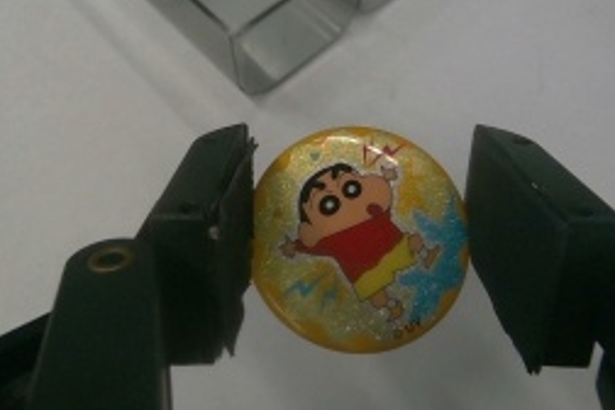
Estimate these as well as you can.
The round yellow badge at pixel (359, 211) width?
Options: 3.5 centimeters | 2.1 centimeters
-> 3.5 centimeters
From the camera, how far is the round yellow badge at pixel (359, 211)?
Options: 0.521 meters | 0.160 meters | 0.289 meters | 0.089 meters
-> 0.089 meters
